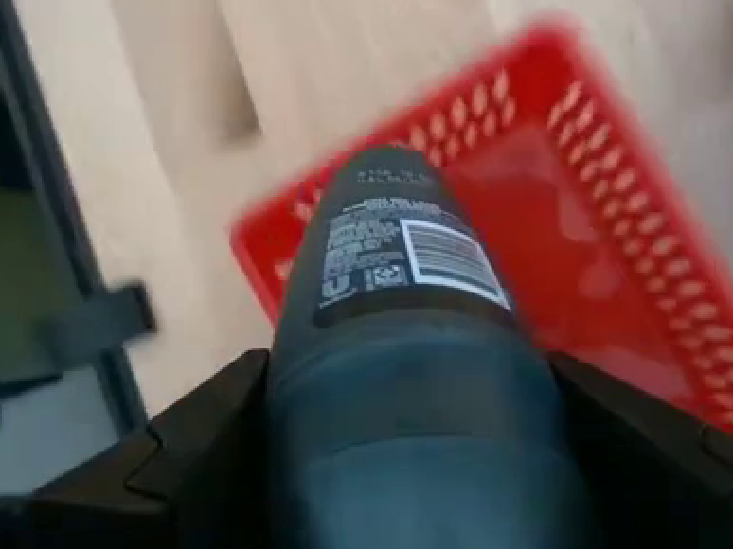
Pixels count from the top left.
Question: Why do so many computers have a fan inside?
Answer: The fan moves air over hot parts to keep them from overheating.

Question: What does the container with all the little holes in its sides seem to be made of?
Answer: Plastic

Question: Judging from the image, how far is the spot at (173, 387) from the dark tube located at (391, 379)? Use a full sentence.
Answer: From the spot at (173, 387) to the dark tube located at (391, 379) it is 22.4 centimeters.

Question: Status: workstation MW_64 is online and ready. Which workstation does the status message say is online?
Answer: The workstation that is online is MW_64.

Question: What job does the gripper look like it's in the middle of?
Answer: It seems to be moving a dark bottle-like item into or out of a red basket.

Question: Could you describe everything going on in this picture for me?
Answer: A black gripper holds a dark, rounded container with a barcode and small white print on its label. Behind it, a red basket with rows of holes sits on a pale, wood-like surface. Part of a dark-edged object with a small tab is visible on the left.

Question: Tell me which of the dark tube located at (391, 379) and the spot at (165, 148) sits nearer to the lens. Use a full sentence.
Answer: From the camera's viewpoint, the closer of the dark tube located at (391, 379) and the spot at (165, 148) is the dark tube located at (391, 379).

